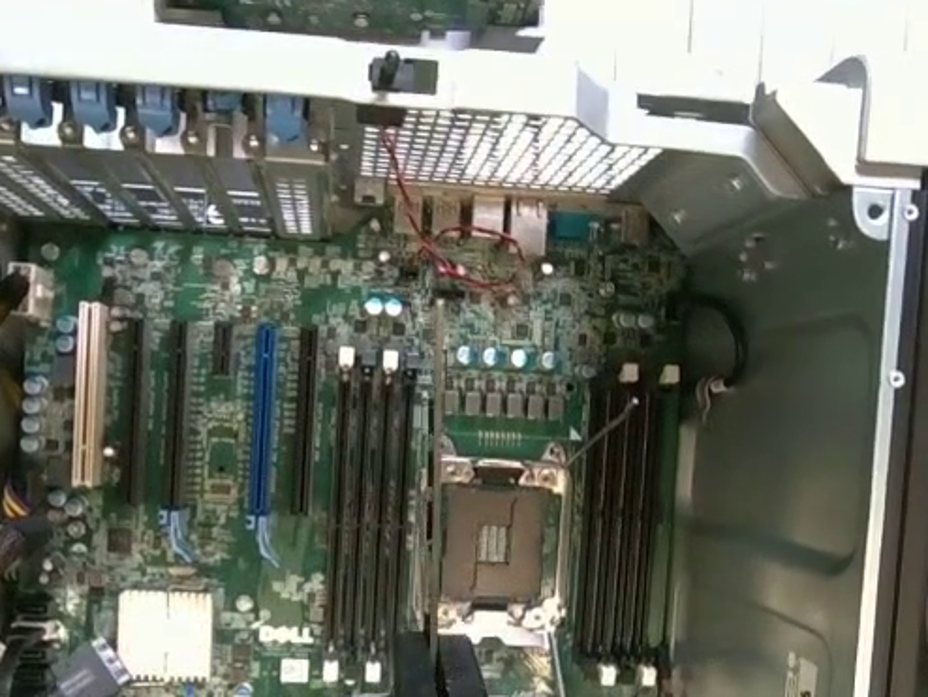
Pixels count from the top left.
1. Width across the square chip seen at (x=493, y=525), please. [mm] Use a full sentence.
The real-world width of the square chip seen at (x=493, y=525) is close to 49 mm.
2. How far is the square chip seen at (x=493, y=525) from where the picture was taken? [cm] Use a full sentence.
Looking through the camera, the square chip seen at (x=493, y=525) is about 37.2 cm away.
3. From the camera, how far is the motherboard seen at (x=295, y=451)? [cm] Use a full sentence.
The estimated depth of the motherboard seen at (x=295, y=451) from the camera is 36.1 cm.
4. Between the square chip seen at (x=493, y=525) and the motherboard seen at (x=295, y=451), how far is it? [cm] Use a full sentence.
In the real scene, the motherboard seen at (x=295, y=451) and the square chip seen at (x=493, y=525) are separated by 10.5 cm, point to point.
